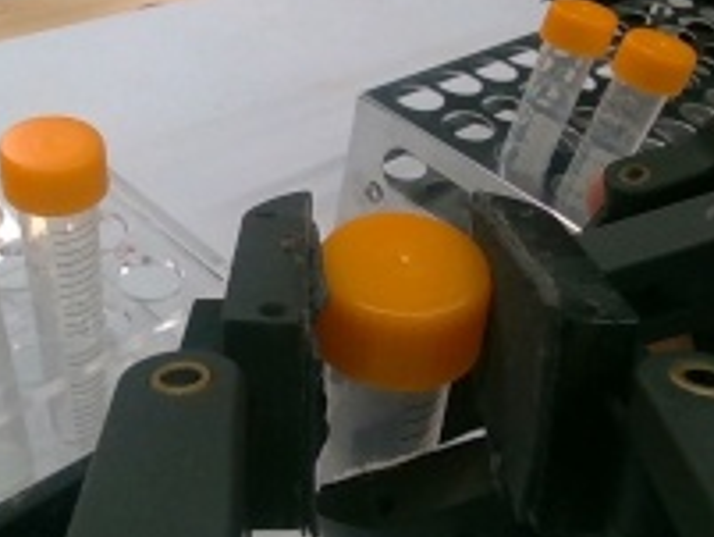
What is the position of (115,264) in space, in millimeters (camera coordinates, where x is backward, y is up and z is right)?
(-201, 1, -64)

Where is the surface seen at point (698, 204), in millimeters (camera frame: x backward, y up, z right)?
(-125, 10, 54)

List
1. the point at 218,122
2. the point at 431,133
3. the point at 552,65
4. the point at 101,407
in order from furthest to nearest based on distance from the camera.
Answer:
the point at 218,122 > the point at 431,133 > the point at 552,65 > the point at 101,407

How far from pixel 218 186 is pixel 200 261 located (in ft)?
0.492

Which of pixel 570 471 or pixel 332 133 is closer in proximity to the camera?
pixel 570 471

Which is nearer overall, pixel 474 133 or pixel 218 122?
pixel 474 133

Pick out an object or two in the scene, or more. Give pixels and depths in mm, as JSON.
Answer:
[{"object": "orange cap", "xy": [403, 296], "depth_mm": 93}]

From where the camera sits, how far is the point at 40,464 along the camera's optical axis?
191 millimetres

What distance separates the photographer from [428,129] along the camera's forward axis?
27.3 cm

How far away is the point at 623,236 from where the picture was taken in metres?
0.125

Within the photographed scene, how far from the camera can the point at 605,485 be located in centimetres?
8.1

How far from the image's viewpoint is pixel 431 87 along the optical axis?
29.8 cm

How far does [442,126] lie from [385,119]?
0.068 feet

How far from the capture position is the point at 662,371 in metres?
0.072

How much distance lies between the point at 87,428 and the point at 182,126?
8.51 inches

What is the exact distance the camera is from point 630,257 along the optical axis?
0.121m

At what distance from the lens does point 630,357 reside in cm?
7.7

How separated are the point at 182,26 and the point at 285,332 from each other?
0.433 metres
